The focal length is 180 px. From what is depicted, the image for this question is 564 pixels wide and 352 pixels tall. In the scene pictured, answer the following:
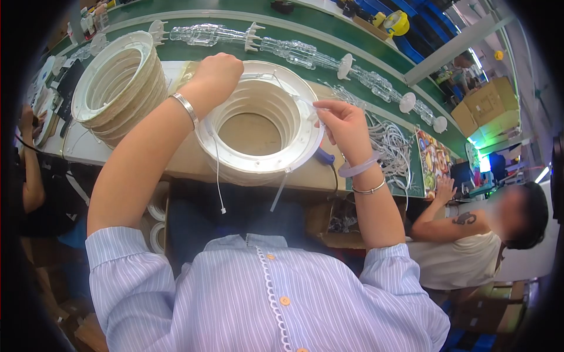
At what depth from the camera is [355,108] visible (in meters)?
0.246

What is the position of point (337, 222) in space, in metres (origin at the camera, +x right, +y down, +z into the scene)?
(0.275, 0.260, 0.998)

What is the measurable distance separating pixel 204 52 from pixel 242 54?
13.6 centimetres

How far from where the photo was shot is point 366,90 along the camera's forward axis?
23.96 inches

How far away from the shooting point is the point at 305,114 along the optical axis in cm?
32.6

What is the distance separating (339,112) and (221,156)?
19.3 cm

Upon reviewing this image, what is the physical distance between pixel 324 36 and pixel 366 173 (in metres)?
0.700

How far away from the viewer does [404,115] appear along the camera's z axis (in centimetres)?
66.8

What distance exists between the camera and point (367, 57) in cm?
65.5

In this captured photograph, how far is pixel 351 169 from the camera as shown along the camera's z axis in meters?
0.261

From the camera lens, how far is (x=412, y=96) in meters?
0.586

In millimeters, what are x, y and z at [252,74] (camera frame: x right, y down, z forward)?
(-71, -198, 300)

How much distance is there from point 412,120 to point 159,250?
1538 millimetres

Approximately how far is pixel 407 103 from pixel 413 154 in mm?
226

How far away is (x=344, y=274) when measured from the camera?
8.84 inches

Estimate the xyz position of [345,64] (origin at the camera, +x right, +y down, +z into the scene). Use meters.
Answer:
(0.188, -0.383, 0.504)

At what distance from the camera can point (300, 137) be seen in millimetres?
307
